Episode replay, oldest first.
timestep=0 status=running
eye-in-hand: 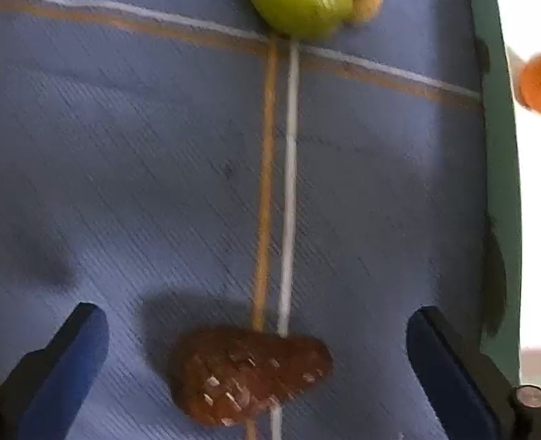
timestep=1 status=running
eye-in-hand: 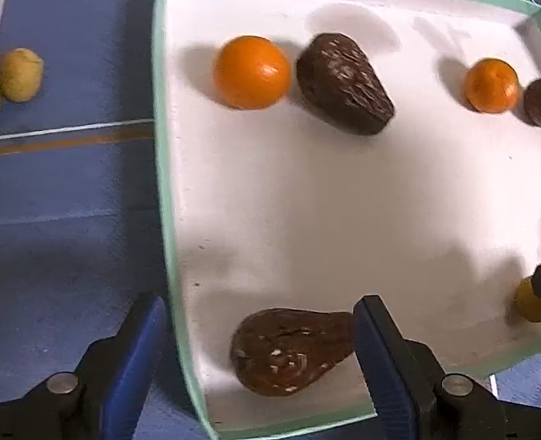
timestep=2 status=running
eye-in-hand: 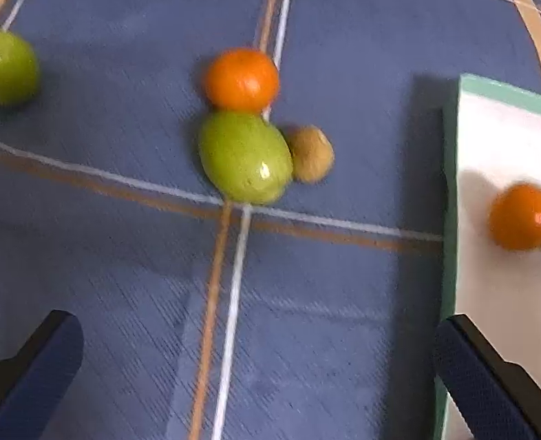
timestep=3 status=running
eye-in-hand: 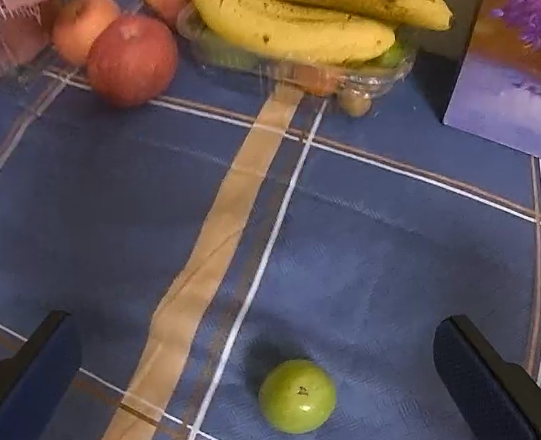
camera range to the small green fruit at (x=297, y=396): 18 cm.
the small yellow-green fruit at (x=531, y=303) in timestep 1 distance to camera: 19 cm.
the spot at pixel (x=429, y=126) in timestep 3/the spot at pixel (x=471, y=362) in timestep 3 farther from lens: The spot at pixel (x=429, y=126) in timestep 3.
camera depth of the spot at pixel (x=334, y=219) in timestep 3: 28 cm.
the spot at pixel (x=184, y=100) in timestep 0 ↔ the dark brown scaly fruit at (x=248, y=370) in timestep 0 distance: 10 cm.
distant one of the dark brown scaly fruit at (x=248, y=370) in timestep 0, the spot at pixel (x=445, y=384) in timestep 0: The dark brown scaly fruit at (x=248, y=370) in timestep 0.
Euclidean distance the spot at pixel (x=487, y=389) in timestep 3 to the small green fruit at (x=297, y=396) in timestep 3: 12 cm.
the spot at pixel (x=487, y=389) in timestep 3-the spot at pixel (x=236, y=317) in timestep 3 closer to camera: The spot at pixel (x=487, y=389) in timestep 3.
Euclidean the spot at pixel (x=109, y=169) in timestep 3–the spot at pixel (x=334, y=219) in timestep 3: 17 cm.
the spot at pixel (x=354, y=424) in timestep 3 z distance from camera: 22 cm.
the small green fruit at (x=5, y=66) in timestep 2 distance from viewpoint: 19 cm.
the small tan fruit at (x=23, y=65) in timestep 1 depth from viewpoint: 17 cm.
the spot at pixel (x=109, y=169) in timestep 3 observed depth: 30 cm.
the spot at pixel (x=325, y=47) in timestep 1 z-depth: 18 cm.
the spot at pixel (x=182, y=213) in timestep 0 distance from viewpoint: 14 cm.
